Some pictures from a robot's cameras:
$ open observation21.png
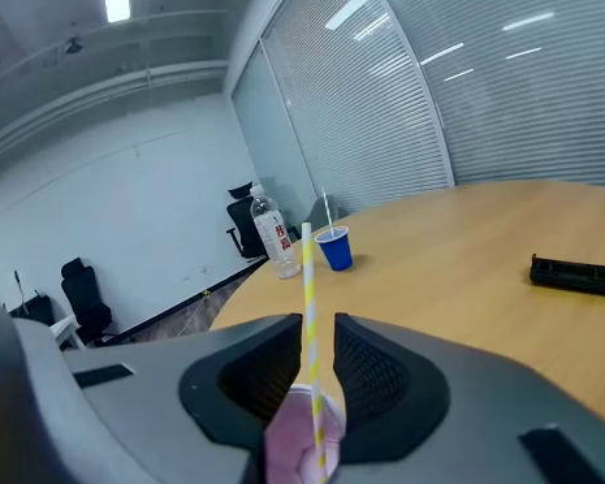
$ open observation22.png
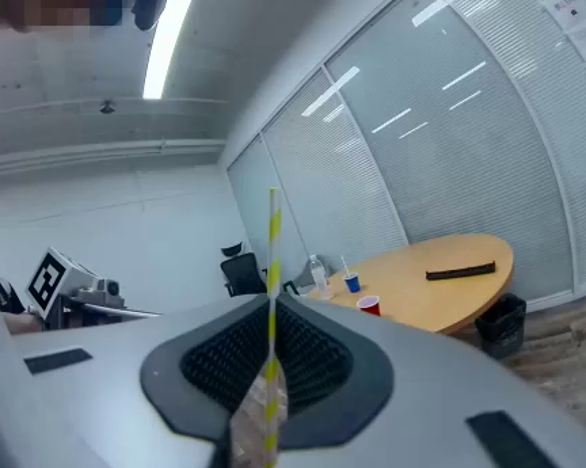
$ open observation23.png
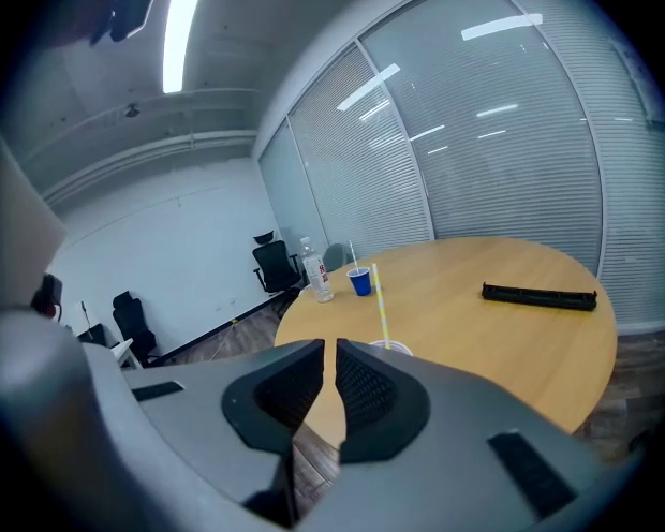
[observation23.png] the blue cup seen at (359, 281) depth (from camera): 49.9 cm
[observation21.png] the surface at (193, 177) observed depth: 232.6 cm
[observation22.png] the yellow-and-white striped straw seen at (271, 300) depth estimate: 11.2 cm
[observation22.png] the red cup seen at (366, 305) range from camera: 67.0 cm
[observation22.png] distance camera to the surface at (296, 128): 191.1 cm
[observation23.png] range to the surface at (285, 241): 262.8 cm
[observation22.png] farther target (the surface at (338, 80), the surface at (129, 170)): the surface at (129, 170)
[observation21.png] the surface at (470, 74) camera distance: 45.2 cm
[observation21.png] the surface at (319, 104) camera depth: 117.8 cm
